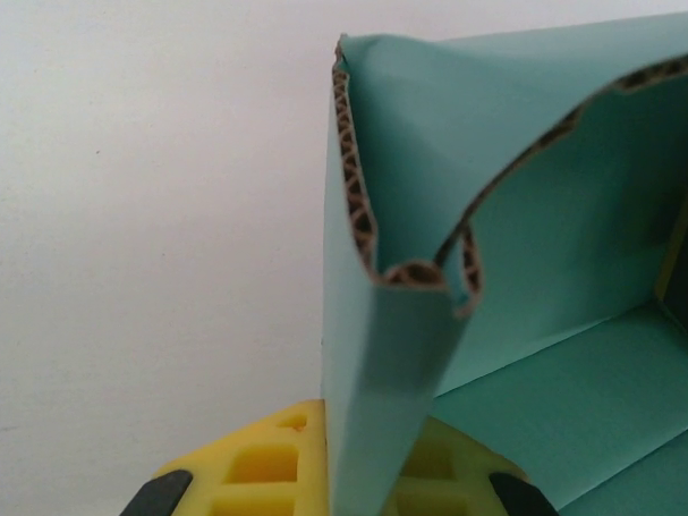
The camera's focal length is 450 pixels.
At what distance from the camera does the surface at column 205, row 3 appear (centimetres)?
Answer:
18.6 centimetres.
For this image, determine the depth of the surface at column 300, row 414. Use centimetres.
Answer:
8.1 centimetres.
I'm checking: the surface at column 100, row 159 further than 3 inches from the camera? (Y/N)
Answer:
Y.
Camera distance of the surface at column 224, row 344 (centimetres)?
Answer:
14.6 centimetres.
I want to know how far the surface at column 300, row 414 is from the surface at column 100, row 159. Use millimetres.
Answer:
125 millimetres.
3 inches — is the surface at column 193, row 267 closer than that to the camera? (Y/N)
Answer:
N.
